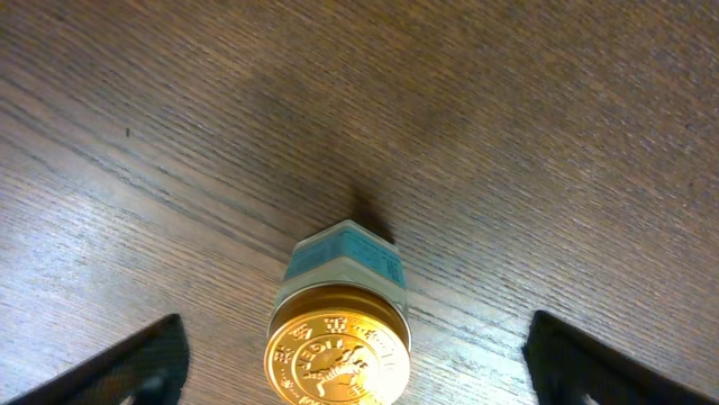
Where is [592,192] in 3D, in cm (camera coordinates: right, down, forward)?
(8.5, -0.4, 13.2)

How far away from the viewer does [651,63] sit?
0.385 feet

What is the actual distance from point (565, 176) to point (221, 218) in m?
0.13

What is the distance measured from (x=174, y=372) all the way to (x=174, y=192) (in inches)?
2.71

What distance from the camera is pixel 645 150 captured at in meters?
0.13

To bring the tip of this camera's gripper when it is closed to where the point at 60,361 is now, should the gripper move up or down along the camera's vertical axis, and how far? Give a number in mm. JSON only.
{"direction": "down", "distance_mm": 38}

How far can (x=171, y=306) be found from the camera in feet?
0.50

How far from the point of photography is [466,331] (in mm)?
153

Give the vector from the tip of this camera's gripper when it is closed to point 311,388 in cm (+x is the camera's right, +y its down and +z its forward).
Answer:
(-1.2, 1.6, 0.2)

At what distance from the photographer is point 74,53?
0.12 m

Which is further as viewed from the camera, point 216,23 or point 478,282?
point 478,282

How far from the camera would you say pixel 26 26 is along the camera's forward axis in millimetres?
117

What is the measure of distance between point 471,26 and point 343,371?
10.9cm

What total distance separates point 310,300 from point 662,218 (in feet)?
0.44

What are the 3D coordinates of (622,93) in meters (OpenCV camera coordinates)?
(0.088, -0.037, 0.121)

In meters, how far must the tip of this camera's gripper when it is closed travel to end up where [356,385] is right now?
0.01

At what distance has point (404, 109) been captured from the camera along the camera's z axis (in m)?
0.12

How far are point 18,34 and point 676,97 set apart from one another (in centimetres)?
21.8

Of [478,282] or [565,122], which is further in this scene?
[478,282]

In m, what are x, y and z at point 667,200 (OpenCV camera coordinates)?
(0.113, -0.001, 0.132)

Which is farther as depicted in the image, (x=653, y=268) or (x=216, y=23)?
(x=653, y=268)

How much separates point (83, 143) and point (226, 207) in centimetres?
5.5

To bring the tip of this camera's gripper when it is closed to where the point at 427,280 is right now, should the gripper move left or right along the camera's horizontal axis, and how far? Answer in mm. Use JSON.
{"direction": "right", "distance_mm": 28}

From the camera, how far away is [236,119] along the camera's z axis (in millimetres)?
126

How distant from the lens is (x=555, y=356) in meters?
0.08
